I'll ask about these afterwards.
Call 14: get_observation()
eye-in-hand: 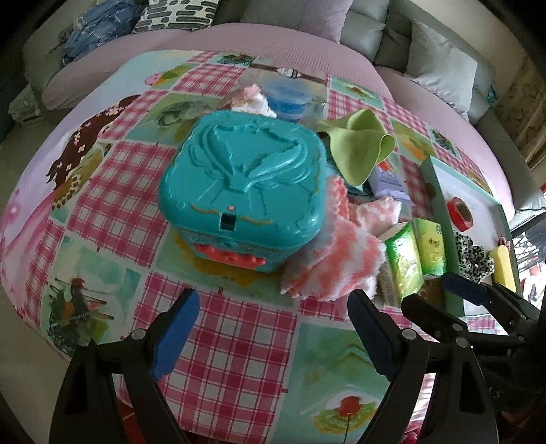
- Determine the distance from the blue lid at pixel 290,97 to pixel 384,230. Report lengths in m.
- 0.170 m
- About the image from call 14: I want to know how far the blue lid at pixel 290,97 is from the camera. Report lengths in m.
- 0.194 m
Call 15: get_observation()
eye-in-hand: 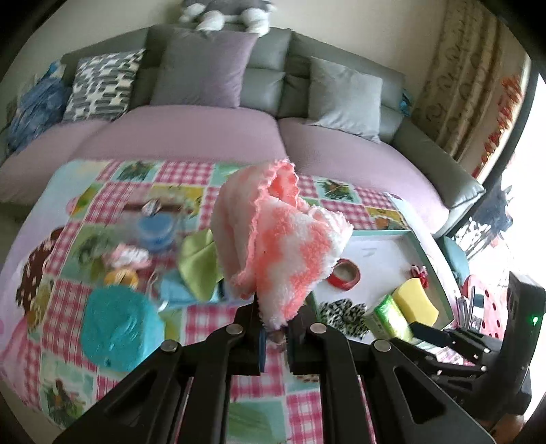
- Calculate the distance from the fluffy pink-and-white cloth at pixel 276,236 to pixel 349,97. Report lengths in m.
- 0.993 m
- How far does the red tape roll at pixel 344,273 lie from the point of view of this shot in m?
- 0.333 m
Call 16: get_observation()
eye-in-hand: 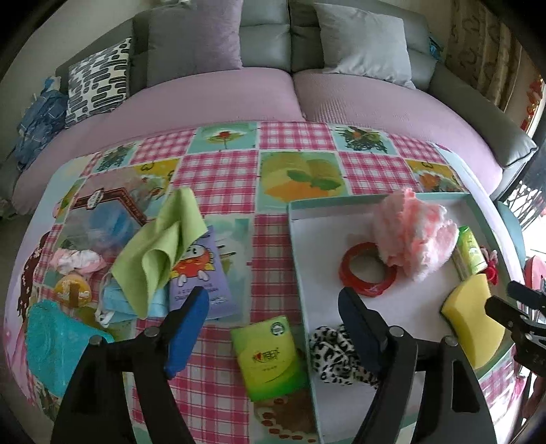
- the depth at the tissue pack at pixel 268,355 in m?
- 0.140 m
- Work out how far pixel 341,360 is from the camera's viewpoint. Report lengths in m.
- 0.128 m
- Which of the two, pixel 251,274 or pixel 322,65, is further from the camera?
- pixel 322,65
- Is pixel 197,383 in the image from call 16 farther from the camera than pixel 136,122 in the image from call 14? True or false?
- false
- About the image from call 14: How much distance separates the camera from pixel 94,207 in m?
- 0.154 m
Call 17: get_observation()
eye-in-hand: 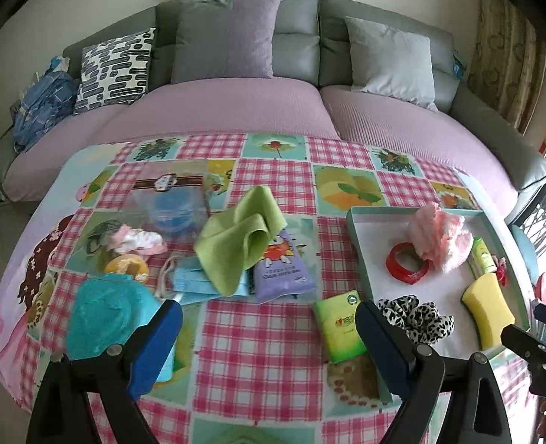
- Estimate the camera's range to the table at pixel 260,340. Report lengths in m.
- 0.201 m
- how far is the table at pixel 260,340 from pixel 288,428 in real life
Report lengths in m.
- 0.096 m
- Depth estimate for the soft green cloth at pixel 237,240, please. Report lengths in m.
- 0.226 m
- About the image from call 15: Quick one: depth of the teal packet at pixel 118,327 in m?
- 0.136 m
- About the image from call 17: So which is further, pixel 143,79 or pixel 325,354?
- pixel 143,79
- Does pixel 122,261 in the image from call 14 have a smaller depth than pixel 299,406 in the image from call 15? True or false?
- true
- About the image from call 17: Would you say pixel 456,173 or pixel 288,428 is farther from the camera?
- pixel 456,173
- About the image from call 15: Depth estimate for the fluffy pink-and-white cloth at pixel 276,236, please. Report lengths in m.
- 0.090 m
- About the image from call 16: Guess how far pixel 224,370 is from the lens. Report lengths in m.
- 0.153 m
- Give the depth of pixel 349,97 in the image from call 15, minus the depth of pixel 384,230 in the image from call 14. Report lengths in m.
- 0.606 m
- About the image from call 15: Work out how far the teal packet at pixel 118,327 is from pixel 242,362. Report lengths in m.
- 0.151 m
